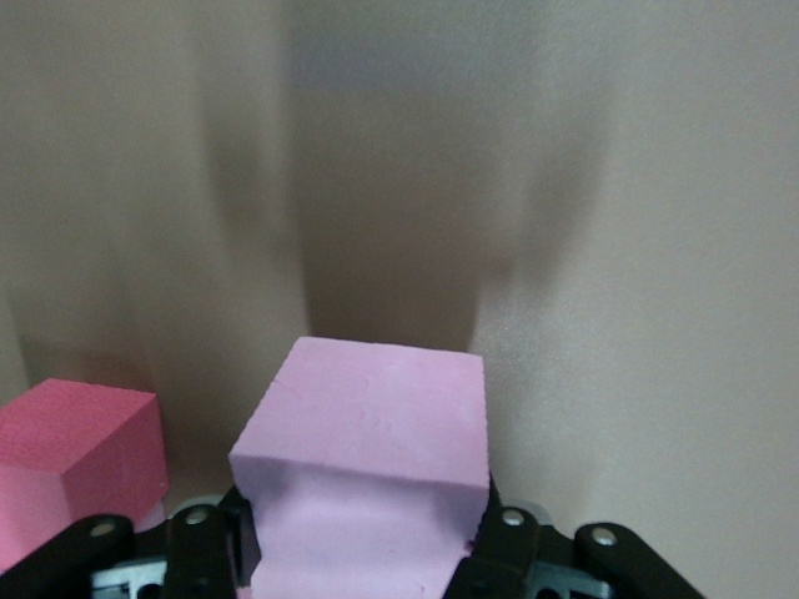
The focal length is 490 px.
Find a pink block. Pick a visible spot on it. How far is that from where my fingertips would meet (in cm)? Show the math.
Where the fingertips would meet: at (373, 487), depth: about 16.4 cm
Pink block: at (358, 458), depth: about 11.8 cm
Ahead = object depth - fingertip depth = 11.8 - 16.4 = -4.6 cm
Right of the fingertips: about -0.1 cm
Down from the fingertips: about -2.5 cm
Distance = sqrt(ahead^2 + right^2 + down^2) = sqrt((-4.6)^2 + (-0.1)^2 + (-2.5)^2) = 5.2 cm
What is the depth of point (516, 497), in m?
0.23
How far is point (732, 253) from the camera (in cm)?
17.4
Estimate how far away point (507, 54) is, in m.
0.16
